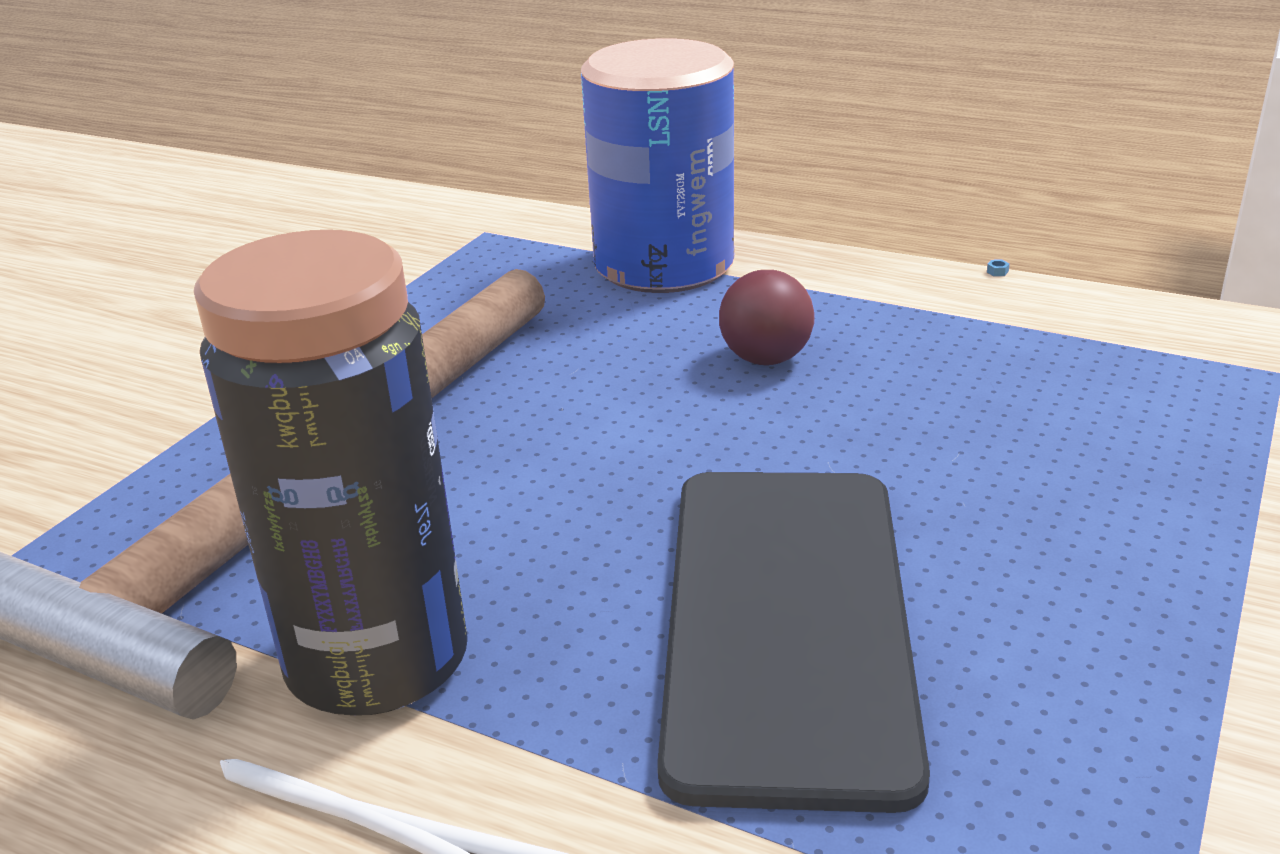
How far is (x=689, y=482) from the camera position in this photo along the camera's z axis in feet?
1.594

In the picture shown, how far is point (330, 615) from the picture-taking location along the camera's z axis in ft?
1.212

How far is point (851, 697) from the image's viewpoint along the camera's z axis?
385 mm

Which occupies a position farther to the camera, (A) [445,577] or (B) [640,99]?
(B) [640,99]

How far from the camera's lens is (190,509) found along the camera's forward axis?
1.491 ft

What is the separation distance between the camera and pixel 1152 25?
146.59 inches

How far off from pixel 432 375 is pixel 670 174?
155 mm

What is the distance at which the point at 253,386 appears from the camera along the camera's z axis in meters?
0.330

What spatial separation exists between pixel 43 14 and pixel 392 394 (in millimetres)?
4764

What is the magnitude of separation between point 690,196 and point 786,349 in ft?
0.343

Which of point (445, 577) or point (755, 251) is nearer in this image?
point (445, 577)

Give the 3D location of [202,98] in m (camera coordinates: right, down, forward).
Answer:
(-1.209, -0.908, 3.510)

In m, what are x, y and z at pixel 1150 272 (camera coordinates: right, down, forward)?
(0.943, -0.285, 2.346)

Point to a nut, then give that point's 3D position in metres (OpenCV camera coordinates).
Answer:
(998, 268), at (0.181, -0.080, 0.642)

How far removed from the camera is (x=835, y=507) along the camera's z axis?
0.468 m

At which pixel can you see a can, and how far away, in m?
(660, 163), 0.603 m

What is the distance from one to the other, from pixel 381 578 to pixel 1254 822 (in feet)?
0.831

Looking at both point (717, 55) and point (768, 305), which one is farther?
point (717, 55)

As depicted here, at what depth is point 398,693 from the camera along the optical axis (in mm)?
390
